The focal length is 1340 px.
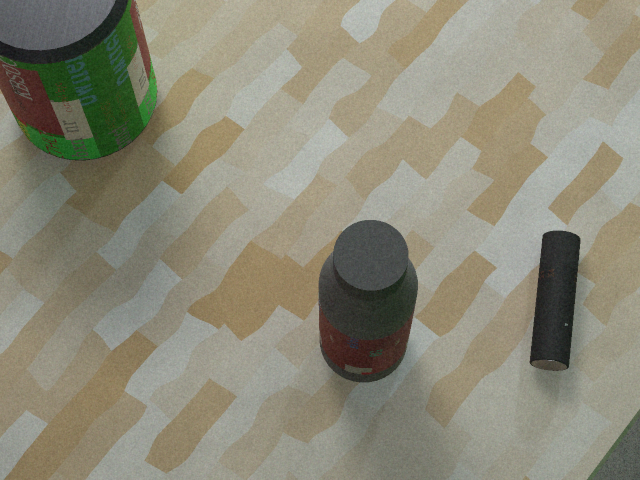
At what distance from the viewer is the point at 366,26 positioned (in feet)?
2.31

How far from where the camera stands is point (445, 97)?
27.12 inches

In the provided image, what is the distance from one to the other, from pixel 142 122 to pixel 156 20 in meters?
0.07

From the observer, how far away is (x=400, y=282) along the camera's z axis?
536 millimetres

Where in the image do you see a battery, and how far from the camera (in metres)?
(555, 301), 0.630 metres

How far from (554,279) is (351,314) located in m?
0.13

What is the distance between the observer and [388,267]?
53.1 centimetres

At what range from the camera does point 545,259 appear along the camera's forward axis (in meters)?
0.64

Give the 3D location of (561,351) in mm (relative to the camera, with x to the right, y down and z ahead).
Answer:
(112, 52, 622)

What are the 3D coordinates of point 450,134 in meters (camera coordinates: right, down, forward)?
(0.066, -0.054, 0.681)

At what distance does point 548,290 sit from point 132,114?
21.8 centimetres

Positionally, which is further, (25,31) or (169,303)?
(169,303)

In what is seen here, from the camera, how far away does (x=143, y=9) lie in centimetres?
70.8

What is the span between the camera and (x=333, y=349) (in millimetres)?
603

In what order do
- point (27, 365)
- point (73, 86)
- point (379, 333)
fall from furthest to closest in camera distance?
point (27, 365) > point (73, 86) > point (379, 333)

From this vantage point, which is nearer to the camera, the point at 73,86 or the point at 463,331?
the point at 73,86

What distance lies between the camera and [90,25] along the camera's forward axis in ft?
1.90

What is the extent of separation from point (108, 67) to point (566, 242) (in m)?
0.23
